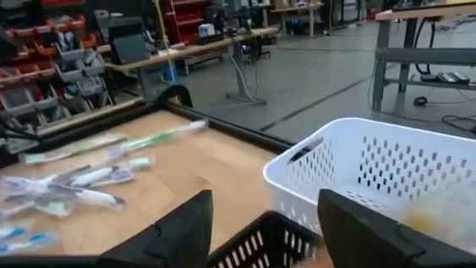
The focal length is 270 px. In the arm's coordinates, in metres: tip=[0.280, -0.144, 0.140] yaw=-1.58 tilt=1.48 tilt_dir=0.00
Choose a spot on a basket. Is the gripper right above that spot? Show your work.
Basket: pixel (382, 161)
Going straight down, the gripper lands: below the picture
Offset right in the picture ≈ 0.133 m
Offset up in the picture ≈ 0.174 m
Picture right, in the arm's axes = (cos(yaw), sin(yaw)) = (cos(-1.58), sin(-1.58)) = (-0.009, -1.000)
Picture up, in the arm's axes = (-sin(yaw), cos(yaw)) = (1.000, -0.009)
Move = offset right · picture right + offset up · picture up = 0.133 · (-0.009, -1.000) + 0.174 · (1.000, -0.009) = (0.173, -0.135) m
Goal = tip + move = (0.280, -0.144) + (0.173, -0.135) = (0.453, -0.279) m
Length of the move = √(0.173² + (-0.135)²) = 0.219 m
Lined up (within 0.02 m)? 0.219 ≥ 0.02, so no
